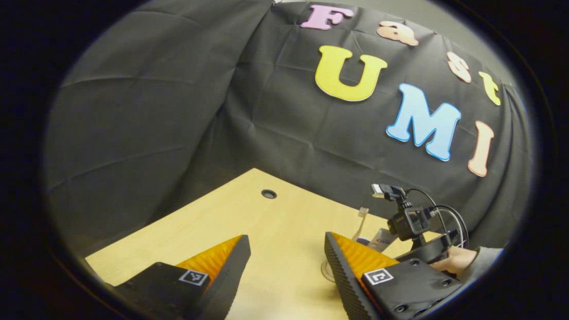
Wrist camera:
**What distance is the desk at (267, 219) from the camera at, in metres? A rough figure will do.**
Its depth is about 0.46 m.

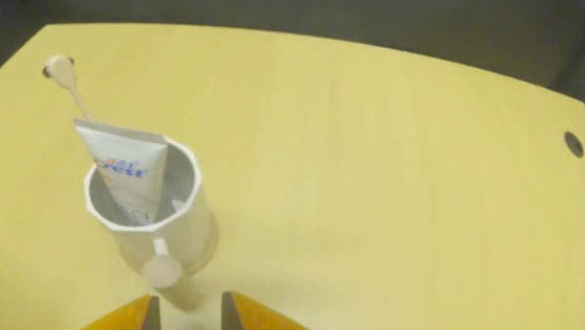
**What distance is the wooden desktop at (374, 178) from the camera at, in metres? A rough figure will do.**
Its depth is about 0.38 m.

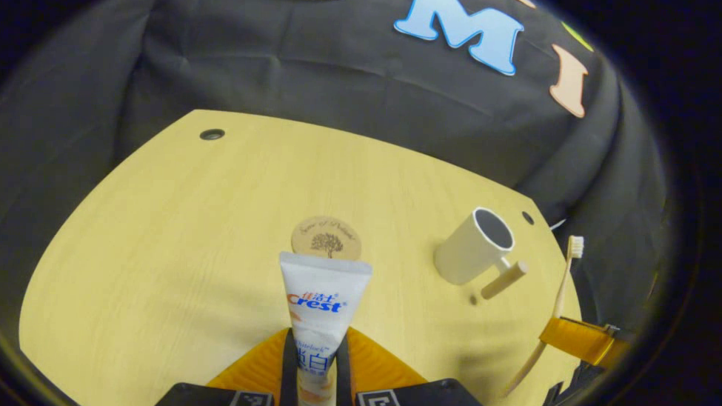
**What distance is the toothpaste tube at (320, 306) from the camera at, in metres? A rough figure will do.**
Its depth is about 0.09 m.

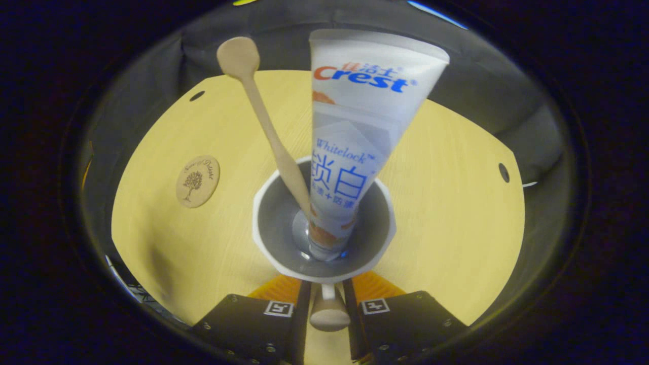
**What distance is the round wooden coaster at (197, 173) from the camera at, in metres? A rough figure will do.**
Its depth is about 0.20 m.

